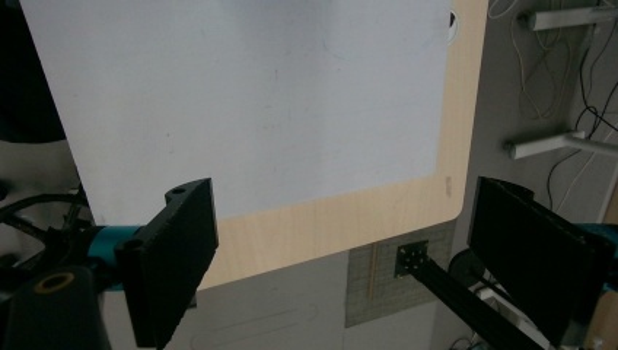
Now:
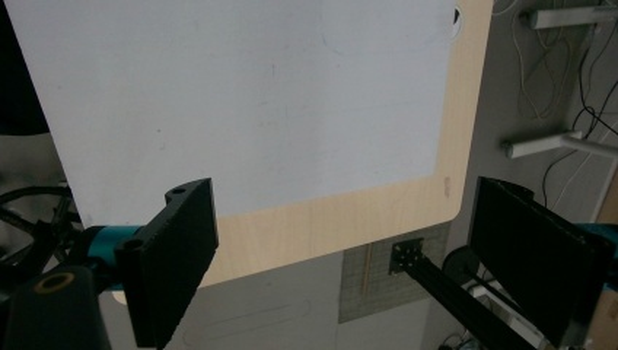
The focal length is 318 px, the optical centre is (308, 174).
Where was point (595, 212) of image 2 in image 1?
[601, 213]
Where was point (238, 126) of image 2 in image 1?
[243, 129]
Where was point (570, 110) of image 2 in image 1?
[572, 110]
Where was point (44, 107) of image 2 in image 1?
[61, 114]
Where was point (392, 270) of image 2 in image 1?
[398, 273]
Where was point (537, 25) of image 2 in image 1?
[535, 27]
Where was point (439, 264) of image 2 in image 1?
[445, 267]
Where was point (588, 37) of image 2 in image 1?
[587, 37]
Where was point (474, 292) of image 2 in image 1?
[481, 294]
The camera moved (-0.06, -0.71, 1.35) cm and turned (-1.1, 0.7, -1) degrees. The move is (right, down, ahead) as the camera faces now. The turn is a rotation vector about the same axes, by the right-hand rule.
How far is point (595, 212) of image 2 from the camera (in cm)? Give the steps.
Match in image 1: (601, 213)
Lens distortion: small
Without the rotation = (601, 213) rotated by (1.1, -0.7, 1) degrees = (593, 211)
Parallax in x = 593 - 595 = -2 px, too small to triangulate
Estimated depth ≈ 207.5 cm
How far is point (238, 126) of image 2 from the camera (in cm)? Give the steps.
Match in image 1: (243, 129)
Lens distortion: small
Without the rotation = (243, 129) rotated by (1.1, -0.7, 1) degrees = (240, 121)
Parallax in y = 121 - 126 = -5 px, too small to triangulate
Estimated depth ≈ 37.4 cm
